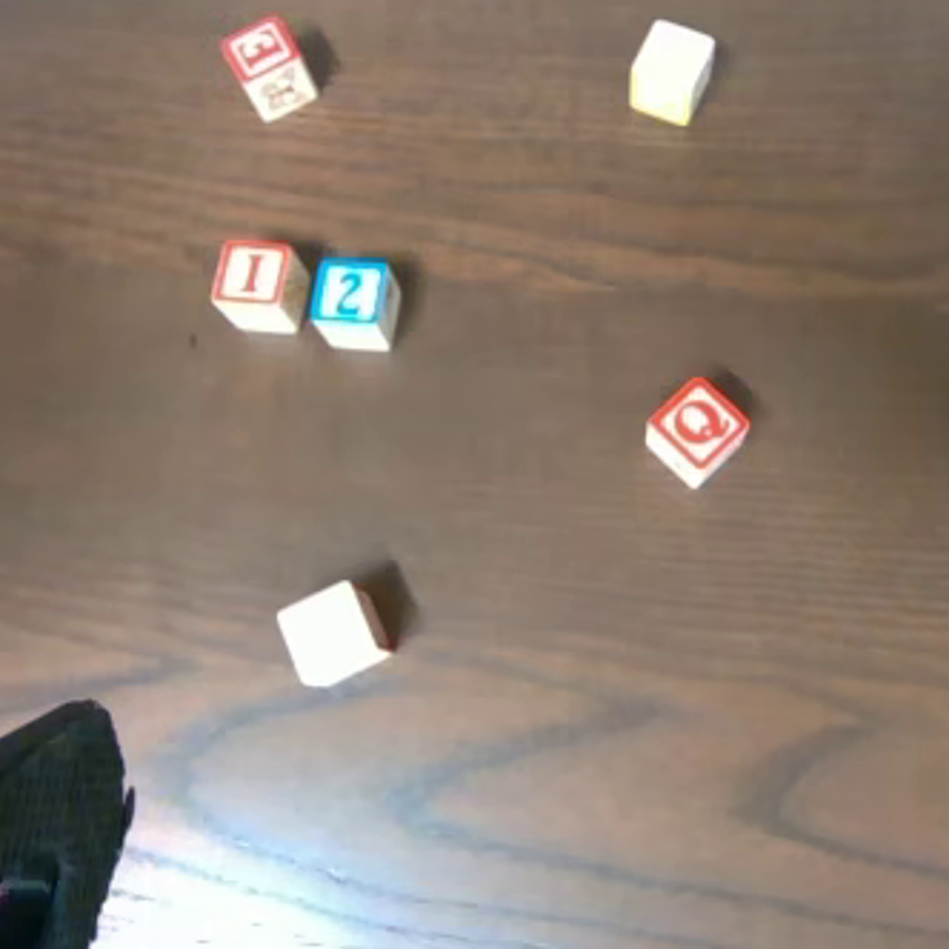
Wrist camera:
I'm about to grab the block at (698, 424). How wide is it in millimeters? Number only.

35

At what distance from the camera does the block at (698, 424) appear in millimeters? Number only.

373

